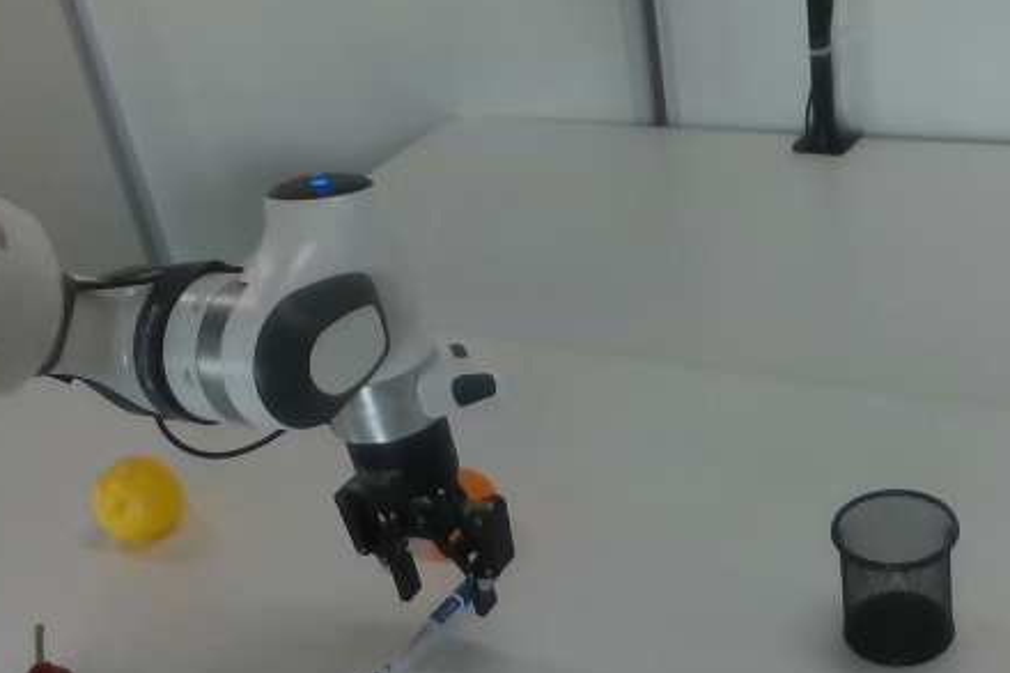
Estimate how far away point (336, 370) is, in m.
0.862
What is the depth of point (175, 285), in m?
0.879
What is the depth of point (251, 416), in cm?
86.1
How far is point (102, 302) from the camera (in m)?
0.856
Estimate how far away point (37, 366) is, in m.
0.683
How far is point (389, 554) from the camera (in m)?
1.072
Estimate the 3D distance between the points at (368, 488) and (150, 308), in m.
0.207
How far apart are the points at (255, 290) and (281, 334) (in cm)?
3.6
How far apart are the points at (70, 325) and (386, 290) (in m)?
0.196
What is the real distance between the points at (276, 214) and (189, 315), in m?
0.085
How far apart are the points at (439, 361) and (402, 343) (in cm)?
3.6
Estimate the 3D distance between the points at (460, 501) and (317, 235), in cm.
23.7
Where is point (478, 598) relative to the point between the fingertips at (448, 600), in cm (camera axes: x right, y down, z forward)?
2.7, -0.6, -3.5
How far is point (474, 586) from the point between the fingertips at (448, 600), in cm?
5.1
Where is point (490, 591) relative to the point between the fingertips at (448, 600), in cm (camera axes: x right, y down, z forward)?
3.6, -1.1, -3.5
